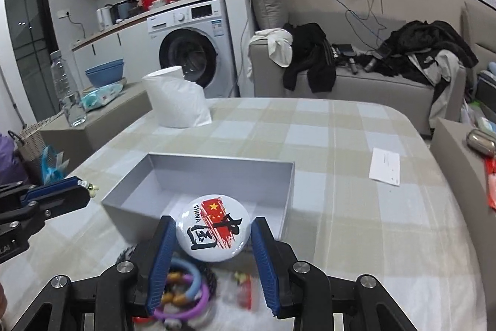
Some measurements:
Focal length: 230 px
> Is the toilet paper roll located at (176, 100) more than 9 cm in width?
Yes.
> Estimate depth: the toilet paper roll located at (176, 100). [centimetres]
48.6
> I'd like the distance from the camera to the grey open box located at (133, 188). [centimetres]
26.6
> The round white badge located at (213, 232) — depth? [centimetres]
12.1
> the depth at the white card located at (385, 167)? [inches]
10.7
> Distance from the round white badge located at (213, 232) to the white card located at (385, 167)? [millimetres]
296
